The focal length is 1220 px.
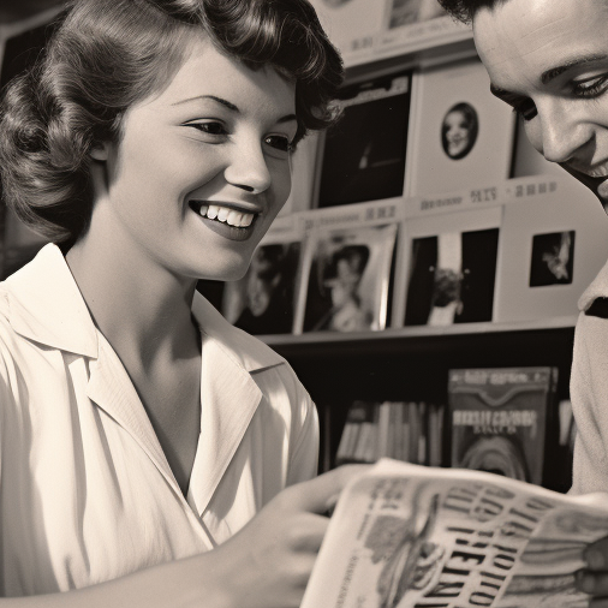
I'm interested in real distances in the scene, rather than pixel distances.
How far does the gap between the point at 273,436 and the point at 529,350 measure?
1.01m

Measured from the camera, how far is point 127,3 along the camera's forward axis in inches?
62.2

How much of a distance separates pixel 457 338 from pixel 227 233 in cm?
106

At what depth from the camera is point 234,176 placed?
1531 millimetres

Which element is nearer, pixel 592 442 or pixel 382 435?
pixel 592 442

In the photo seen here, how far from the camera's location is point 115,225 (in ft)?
5.18

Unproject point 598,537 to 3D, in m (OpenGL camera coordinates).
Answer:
(0.21, -0.16, -0.83)

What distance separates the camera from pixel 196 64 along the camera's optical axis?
153 centimetres

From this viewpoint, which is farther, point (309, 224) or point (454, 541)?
point (309, 224)

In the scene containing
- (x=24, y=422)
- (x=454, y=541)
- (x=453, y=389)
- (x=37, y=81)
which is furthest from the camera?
(x=453, y=389)

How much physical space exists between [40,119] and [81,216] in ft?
0.44

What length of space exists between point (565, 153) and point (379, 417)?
1353 millimetres

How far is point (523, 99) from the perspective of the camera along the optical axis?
1.45 m

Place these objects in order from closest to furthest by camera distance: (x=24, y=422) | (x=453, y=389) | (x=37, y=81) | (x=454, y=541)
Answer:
(x=454, y=541)
(x=24, y=422)
(x=37, y=81)
(x=453, y=389)

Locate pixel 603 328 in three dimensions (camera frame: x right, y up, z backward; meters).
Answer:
(0.39, -0.03, -1.56)

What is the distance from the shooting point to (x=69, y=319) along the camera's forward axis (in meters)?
1.46

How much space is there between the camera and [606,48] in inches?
52.8

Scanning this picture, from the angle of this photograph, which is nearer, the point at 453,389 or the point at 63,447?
the point at 63,447

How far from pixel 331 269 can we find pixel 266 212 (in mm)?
1102

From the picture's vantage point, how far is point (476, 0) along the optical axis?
145 centimetres

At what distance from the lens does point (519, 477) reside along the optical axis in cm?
229

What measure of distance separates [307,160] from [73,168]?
1.28 metres

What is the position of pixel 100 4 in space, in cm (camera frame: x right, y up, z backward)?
(-25, 38, -161)
